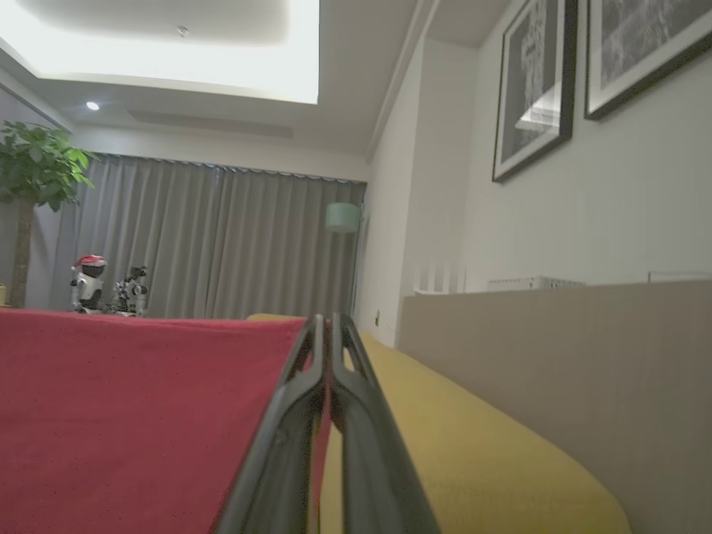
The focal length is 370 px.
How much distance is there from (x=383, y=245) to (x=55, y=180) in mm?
2662

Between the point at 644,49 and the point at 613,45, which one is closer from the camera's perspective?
the point at 644,49

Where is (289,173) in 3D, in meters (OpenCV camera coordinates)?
(-0.675, -0.943, 3.735)

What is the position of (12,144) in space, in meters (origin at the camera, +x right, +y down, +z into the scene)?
(-2.628, -0.954, 2.592)

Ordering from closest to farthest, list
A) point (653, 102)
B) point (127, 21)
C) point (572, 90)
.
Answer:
1. point (653, 102)
2. point (572, 90)
3. point (127, 21)

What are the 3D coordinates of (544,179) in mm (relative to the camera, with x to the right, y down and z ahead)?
(578, -269, 1199)

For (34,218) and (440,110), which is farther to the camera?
(34,218)

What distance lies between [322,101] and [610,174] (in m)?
2.474

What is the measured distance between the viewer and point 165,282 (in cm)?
347.0

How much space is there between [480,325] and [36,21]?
330.7 centimetres

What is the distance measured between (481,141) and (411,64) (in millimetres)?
751

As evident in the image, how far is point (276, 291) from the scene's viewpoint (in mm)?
3595

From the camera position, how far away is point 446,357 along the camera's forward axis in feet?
3.658

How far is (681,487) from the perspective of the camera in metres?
0.375

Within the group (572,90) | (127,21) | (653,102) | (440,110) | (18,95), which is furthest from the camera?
(18,95)

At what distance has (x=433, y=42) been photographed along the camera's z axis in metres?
1.903

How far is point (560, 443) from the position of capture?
1.870 feet

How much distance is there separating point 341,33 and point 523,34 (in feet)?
4.033

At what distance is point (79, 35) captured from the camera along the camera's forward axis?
242.0cm

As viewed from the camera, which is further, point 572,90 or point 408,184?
point 408,184

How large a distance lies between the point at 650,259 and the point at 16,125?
383.7 cm

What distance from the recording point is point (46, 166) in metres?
2.694

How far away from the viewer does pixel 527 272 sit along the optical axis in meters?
1.210
